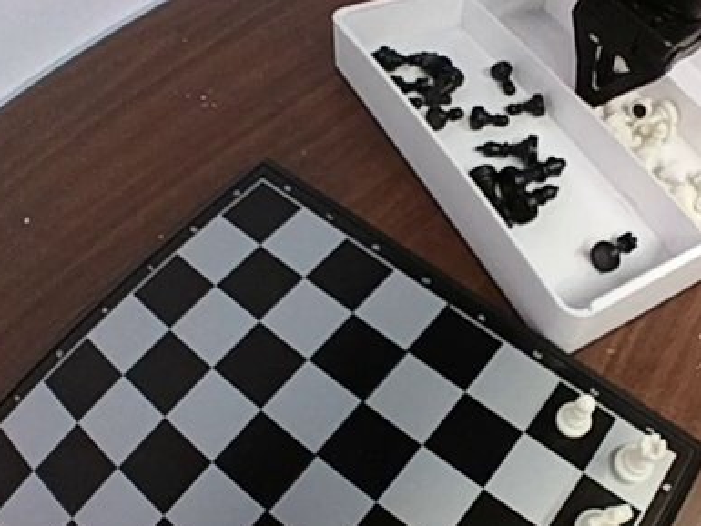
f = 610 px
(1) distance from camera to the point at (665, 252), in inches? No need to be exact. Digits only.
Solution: 12
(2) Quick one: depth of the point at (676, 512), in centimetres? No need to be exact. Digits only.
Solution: 22
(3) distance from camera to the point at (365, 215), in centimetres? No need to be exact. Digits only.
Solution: 34
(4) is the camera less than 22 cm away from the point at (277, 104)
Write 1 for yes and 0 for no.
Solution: 0
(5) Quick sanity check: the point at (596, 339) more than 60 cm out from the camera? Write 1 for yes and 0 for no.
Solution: 0
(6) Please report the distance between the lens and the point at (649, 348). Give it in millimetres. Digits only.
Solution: 285
